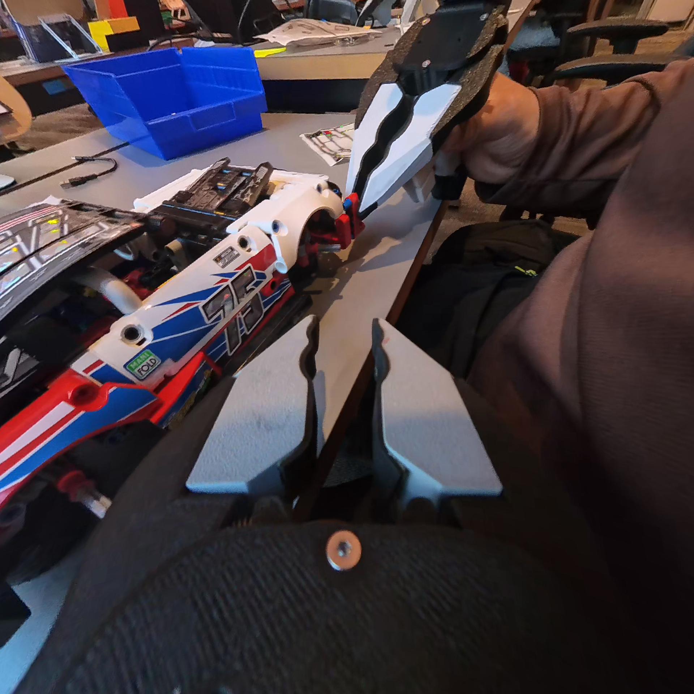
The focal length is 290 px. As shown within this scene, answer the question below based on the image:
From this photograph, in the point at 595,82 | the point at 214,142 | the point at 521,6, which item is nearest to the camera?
the point at 214,142

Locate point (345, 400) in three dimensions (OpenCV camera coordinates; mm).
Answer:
(-1, 30, 161)

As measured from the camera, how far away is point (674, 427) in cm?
10.4

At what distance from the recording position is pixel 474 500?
0.061 m

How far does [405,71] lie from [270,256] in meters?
0.187

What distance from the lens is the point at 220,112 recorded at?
45.3 centimetres

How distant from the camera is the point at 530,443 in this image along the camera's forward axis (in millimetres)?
160

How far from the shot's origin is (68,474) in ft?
0.335

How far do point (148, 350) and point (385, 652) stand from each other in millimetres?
113

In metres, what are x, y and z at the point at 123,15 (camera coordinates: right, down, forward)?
(-2.282, -3.375, 2.967)

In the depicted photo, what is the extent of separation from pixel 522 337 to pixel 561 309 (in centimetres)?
2.8

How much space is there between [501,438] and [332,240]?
0.557ft

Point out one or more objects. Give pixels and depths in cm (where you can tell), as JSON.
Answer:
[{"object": "blue plastic storage bin", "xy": [169, 101], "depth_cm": 61.3}, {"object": "loose black cable", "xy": [88, 177]}, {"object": "small printed sticker sheet", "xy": [330, 144], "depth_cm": 44.1}, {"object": "white wheel arch", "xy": [300, 210], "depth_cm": 15.9}]

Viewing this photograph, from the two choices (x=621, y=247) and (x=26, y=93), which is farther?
(x=26, y=93)

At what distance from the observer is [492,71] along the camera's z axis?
187 mm

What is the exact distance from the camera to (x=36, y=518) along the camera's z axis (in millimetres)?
105

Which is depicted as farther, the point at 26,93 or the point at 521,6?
the point at 26,93

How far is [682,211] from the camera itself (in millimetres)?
124
